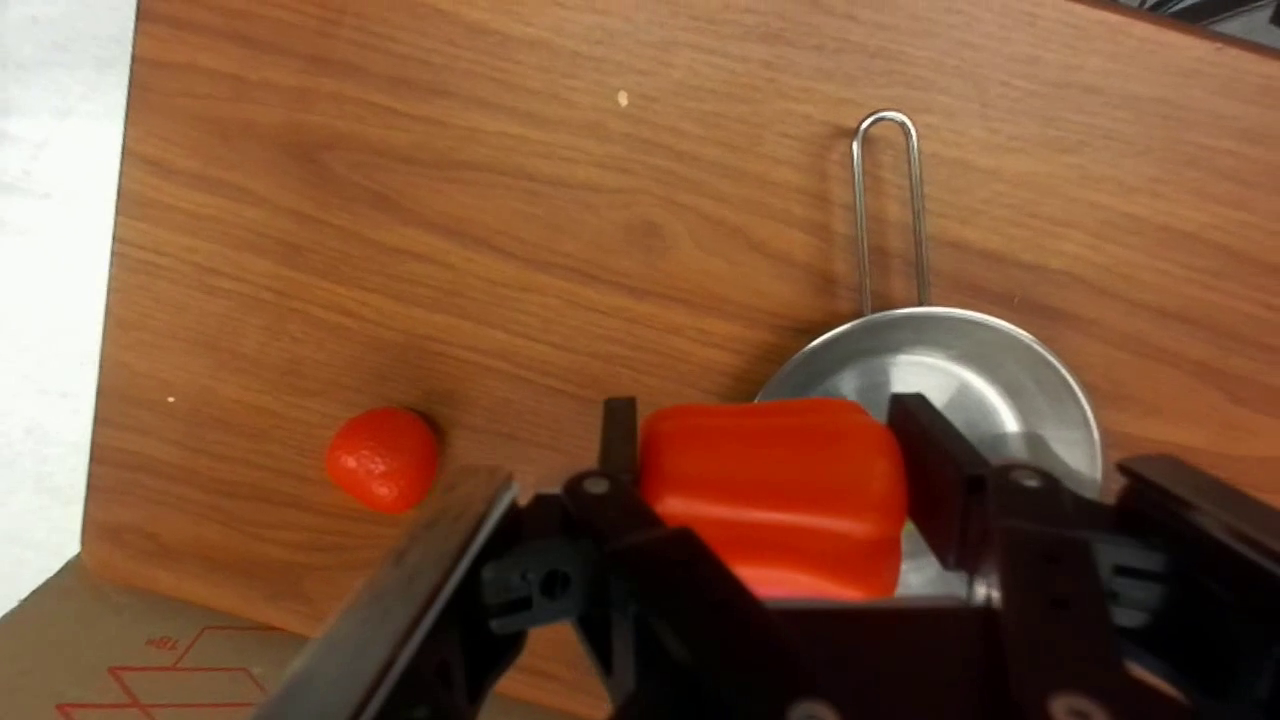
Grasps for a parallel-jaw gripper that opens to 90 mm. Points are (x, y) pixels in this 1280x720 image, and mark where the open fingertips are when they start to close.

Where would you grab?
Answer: [[343, 390], [452, 504]]

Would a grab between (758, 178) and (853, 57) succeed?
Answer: No

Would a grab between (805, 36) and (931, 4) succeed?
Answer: No

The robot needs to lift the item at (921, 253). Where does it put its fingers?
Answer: [[812, 181], [955, 163]]

